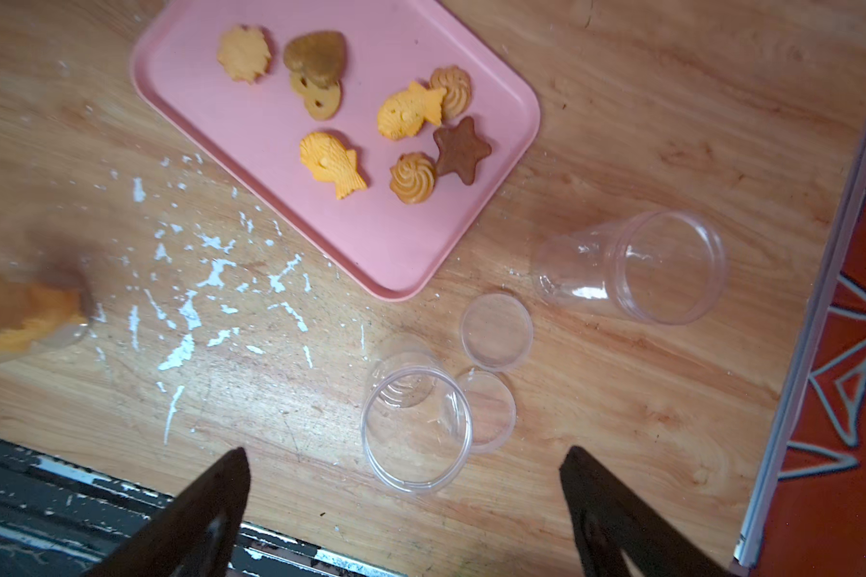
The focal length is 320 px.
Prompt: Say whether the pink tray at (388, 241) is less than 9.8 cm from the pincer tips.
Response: No

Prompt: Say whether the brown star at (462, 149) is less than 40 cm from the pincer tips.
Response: Yes

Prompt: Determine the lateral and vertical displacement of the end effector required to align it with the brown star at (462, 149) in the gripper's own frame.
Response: Right 4.6 cm, up 5.9 cm

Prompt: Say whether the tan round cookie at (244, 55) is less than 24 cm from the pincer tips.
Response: No

